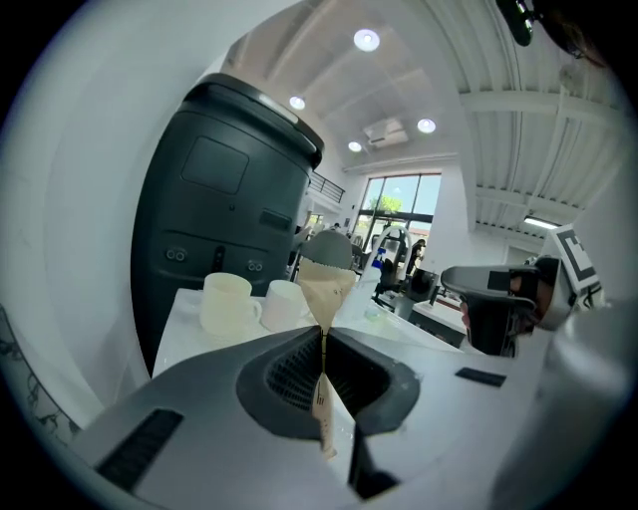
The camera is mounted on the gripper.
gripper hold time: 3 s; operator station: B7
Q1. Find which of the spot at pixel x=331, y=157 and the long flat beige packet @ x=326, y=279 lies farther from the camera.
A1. the spot at pixel x=331, y=157

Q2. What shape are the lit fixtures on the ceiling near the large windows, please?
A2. They are round.

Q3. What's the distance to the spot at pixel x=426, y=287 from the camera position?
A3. 3.39 m

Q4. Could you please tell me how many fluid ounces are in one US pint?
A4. 16 US fluid ounces

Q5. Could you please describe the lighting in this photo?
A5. The room is brightly lit by ceiling lights and daylight from large windows.

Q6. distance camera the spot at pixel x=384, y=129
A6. 3.92 m

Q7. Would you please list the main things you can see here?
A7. Two mugs, a beige packet, a large dark case, gripper jaws, windows, ceiling lights

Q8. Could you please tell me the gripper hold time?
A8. The gripper hold time is 3 seconds.

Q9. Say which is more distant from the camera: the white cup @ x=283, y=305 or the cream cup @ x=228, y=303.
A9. the white cup

